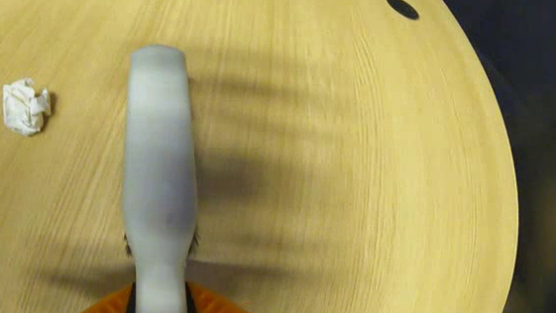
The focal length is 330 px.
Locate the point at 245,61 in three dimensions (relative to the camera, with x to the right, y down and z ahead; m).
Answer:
(-0.023, -0.086, 0.247)

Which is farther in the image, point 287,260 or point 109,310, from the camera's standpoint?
point 287,260

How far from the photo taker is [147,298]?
0.106 metres

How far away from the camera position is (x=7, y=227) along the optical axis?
0.144 m

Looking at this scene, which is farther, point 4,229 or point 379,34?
point 379,34

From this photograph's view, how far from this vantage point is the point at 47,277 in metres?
0.143

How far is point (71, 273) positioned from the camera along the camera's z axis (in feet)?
0.493

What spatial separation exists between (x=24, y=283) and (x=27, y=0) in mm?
313

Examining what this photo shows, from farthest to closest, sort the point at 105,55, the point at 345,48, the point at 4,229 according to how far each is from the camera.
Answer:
the point at 345,48 > the point at 105,55 > the point at 4,229

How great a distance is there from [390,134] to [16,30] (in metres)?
0.358

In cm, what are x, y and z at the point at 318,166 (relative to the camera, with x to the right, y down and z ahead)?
(3.0, 0.8, 22.9)

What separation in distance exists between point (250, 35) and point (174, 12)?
0.240ft

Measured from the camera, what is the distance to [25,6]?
21.1cm

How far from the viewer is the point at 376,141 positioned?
0.257 meters

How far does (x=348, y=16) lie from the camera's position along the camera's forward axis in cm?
31.9

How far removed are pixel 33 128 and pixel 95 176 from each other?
0.207 ft

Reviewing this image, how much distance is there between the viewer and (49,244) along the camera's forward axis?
5.96 inches

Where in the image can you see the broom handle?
(160, 178)
